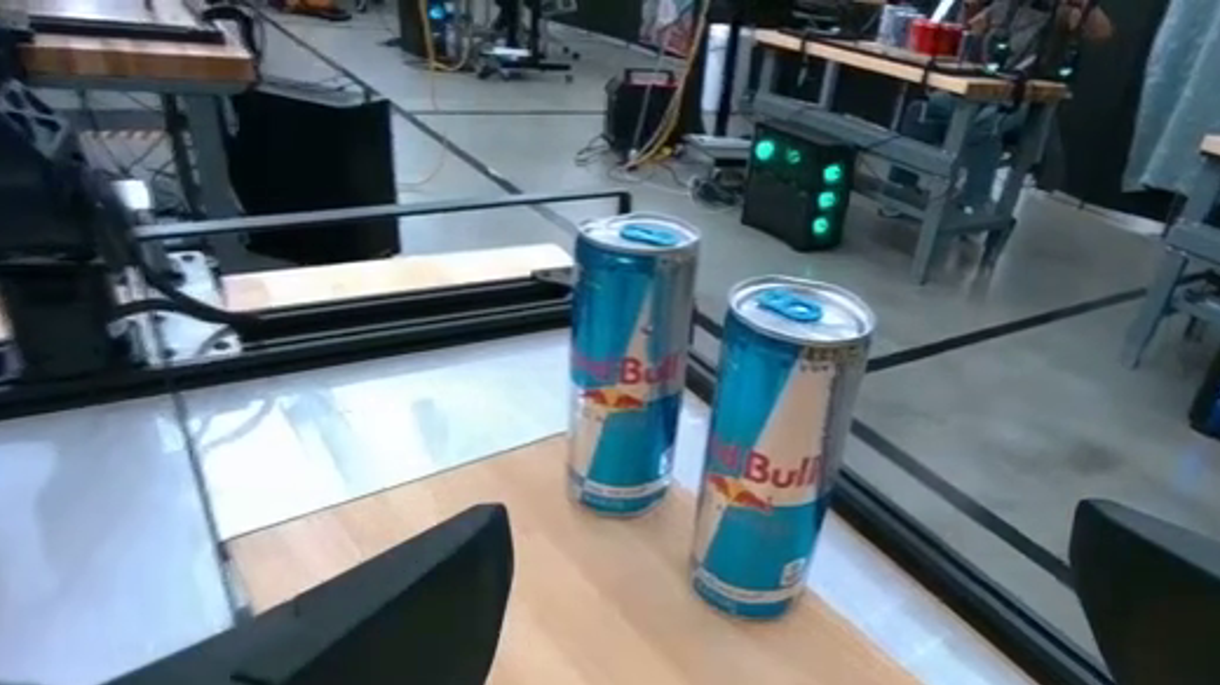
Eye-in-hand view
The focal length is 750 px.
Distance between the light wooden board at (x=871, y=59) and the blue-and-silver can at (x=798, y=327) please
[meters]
3.420

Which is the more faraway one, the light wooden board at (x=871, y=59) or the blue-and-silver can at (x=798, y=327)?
light wooden board

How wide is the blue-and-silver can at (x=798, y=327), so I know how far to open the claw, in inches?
2.0

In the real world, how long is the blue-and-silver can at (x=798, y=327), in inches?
5.6

